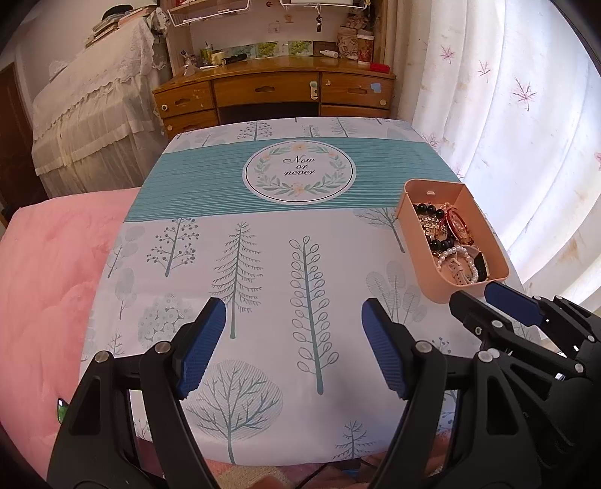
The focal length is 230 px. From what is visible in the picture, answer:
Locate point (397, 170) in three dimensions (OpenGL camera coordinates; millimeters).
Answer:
(197, 126, -398)

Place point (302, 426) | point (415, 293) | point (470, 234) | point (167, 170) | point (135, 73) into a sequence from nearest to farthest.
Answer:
point (302, 426) → point (415, 293) → point (470, 234) → point (167, 170) → point (135, 73)

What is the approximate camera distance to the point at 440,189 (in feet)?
1.015

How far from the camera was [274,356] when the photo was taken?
20.9cm

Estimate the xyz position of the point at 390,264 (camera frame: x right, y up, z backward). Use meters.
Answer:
(0.121, -0.035, -0.271)

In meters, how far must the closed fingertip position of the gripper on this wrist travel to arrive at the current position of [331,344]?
0.119

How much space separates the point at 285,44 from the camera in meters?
1.093

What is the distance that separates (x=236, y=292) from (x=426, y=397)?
0.769 feet

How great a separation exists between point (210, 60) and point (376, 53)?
38.18 inches

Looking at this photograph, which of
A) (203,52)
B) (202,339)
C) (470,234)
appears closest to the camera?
(202,339)

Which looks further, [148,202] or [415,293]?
[148,202]

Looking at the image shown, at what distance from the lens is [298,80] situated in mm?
855

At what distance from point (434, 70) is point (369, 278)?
2.405ft

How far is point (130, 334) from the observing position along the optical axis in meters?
0.216

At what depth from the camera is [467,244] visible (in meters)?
0.268

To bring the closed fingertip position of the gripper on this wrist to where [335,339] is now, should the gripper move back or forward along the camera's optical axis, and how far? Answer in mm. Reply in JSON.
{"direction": "forward", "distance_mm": 87}

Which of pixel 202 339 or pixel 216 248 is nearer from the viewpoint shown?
pixel 202 339

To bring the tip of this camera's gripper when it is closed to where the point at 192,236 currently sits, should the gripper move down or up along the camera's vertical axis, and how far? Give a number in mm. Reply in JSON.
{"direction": "up", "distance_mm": 35}

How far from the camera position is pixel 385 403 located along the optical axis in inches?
6.65

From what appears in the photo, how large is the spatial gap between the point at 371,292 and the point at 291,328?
99mm

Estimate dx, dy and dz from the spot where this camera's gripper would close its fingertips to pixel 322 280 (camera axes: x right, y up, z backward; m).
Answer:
(0.033, -0.017, -0.132)

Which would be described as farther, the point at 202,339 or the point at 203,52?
the point at 203,52

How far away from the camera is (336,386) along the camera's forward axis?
7.33 inches

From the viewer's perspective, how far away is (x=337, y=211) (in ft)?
1.091

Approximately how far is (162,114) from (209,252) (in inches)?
43.26

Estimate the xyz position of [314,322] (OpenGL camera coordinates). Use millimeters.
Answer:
(22, -91, -231)

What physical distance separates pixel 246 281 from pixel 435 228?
0.903 feet
